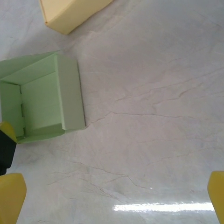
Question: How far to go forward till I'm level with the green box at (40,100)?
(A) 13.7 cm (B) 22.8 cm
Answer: B

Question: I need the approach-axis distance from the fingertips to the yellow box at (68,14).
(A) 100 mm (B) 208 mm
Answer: B

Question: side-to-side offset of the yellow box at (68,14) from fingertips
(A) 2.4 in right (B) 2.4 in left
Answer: B

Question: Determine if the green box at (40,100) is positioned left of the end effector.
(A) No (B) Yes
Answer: B

